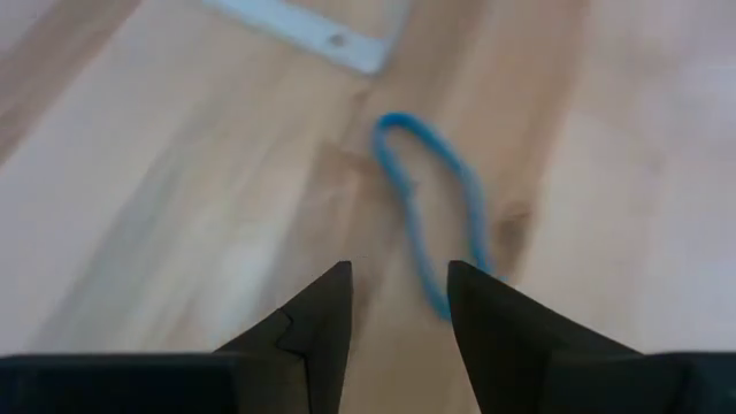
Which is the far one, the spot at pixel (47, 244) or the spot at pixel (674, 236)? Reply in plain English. The spot at pixel (674, 236) is further.
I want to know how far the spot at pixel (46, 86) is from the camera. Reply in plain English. 133 mm or so.
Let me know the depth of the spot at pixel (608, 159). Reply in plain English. Approximately 148 mm.
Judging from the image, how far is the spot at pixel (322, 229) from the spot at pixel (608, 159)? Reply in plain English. approx 117 mm
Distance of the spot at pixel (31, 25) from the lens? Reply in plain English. Approximately 140 mm.
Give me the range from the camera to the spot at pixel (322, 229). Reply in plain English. The depth is 128 mm.
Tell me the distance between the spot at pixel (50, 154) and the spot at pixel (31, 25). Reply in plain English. Looks like 56 mm.
